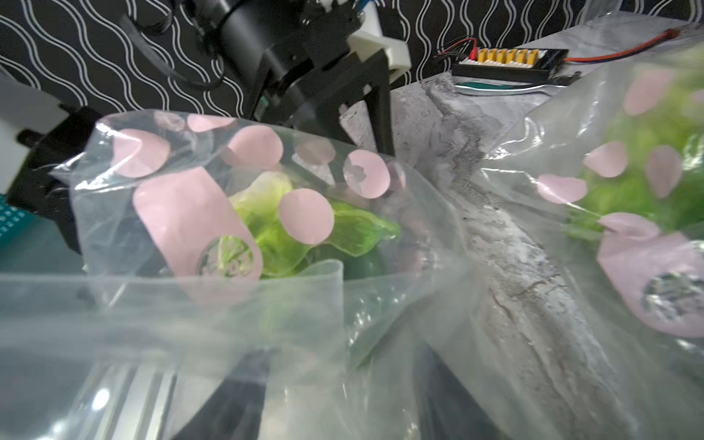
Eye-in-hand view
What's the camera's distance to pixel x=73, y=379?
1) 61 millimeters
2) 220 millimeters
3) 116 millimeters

2

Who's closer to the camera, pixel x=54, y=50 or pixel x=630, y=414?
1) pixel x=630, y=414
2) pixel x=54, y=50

1

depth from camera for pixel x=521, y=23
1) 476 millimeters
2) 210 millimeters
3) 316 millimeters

1

